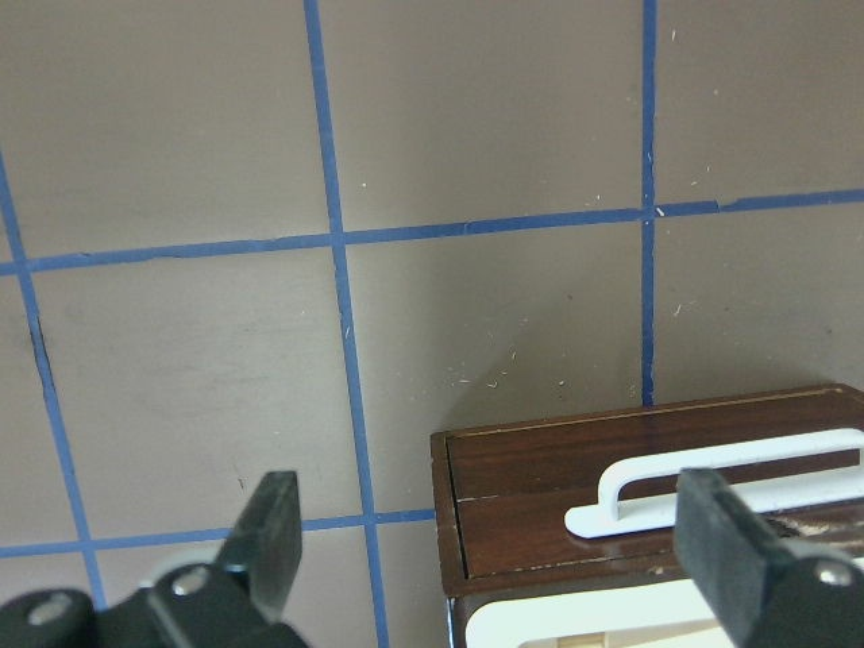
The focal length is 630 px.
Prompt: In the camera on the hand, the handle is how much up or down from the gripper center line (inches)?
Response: To bring the jaws onto the handle vertically in the wrist view, the gripper should travel 4.2 inches down.

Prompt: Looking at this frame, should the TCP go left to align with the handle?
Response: No.

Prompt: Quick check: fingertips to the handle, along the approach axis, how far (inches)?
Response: Along the gripper's pointing direction, the handle lies ahead of the fingertips by 6.8 inches.

